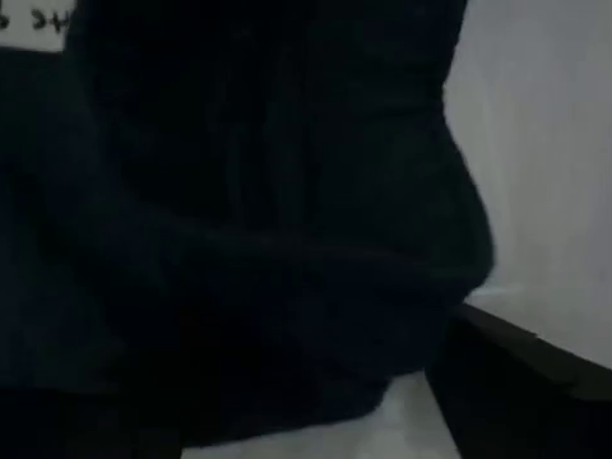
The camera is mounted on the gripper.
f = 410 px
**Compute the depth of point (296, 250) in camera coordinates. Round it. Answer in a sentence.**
The depth is 10 centimeters.

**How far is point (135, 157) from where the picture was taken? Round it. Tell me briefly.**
12 centimeters.

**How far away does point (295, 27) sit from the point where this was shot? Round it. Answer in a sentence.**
That's 12 centimeters.

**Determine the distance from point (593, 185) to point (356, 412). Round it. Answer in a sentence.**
It comes to 9 centimeters.

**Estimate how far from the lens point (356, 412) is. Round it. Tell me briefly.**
Roughly 11 centimeters.

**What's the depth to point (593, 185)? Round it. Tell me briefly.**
Close to 12 centimeters.

